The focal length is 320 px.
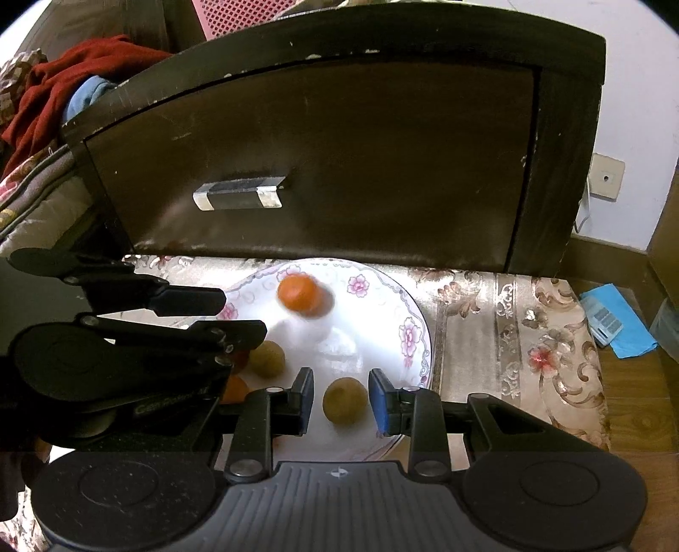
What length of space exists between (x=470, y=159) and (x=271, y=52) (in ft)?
0.507

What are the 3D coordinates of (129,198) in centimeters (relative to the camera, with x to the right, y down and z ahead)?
(-25.6, -12.1, 30.3)

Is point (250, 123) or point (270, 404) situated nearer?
point (270, 404)

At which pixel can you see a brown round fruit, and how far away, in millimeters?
(345,400), 173 millimeters

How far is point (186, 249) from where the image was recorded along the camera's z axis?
33.8 cm

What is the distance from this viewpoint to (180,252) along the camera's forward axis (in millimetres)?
343

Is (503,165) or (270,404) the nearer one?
(270,404)

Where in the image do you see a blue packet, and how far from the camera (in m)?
(611,319), 0.494 m

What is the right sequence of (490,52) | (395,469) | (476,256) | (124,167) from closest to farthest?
1. (395,469)
2. (490,52)
3. (476,256)
4. (124,167)

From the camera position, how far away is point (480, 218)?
0.214 m

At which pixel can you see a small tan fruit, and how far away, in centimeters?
(266,359), 20.8 centimeters

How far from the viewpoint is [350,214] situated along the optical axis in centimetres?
24.7

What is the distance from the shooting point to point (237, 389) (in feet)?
0.626

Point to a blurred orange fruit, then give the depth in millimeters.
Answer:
(302, 294), 237 millimeters

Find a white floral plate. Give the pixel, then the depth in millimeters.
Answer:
(374,336), 220 millimeters

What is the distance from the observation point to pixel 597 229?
0.511 metres

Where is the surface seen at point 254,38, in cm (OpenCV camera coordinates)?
(-5.9, -17.7, 15.3)

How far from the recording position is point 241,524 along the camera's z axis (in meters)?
0.040

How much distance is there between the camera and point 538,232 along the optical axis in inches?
7.99

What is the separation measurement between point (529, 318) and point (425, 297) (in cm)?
8.8

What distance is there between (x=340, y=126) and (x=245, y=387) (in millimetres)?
189

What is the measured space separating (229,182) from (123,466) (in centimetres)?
25.1
